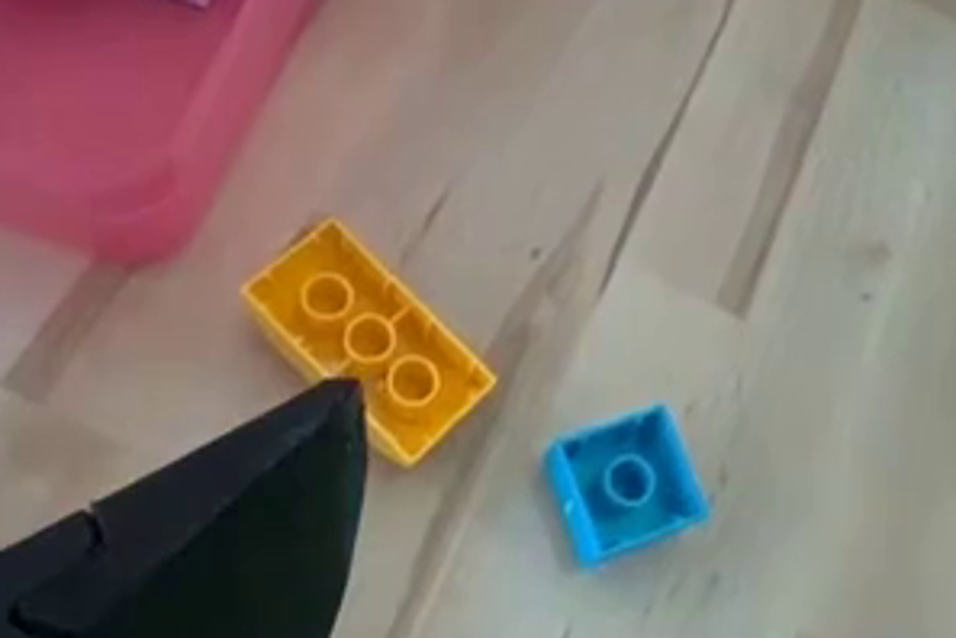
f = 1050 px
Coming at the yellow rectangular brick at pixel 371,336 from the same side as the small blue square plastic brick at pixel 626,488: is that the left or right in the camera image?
right
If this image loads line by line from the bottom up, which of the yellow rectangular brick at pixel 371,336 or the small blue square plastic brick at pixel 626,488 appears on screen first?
the small blue square plastic brick
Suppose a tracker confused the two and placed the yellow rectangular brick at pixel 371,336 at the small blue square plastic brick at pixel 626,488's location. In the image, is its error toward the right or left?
right
